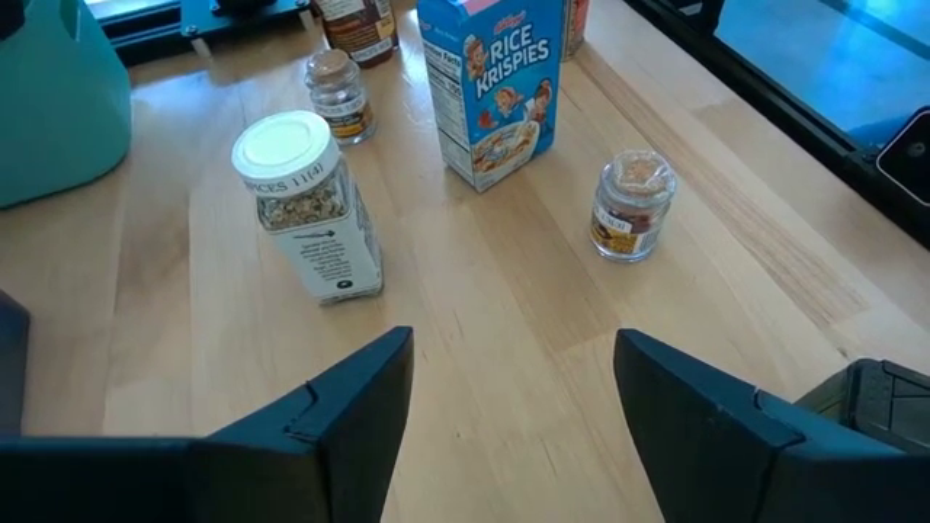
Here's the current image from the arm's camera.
Question: If the left half of the photo were blacked out, could you still see the white-capped jar seen at (288, 161)? Answer in JSON.
Answer: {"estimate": "no"}

Question: In the camera view, does sliding the white-capped jar seen at (288, 161) toward the small spice jar seen at (634, 193) mean moving it left or right? Answer in JSON.
Answer: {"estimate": "right"}

Question: Is the small spice jar seen at (634, 193) less or more of a hazard to an arm working on the left side of the view than to one on the right? Answer in JSON.
Answer: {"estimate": "less"}

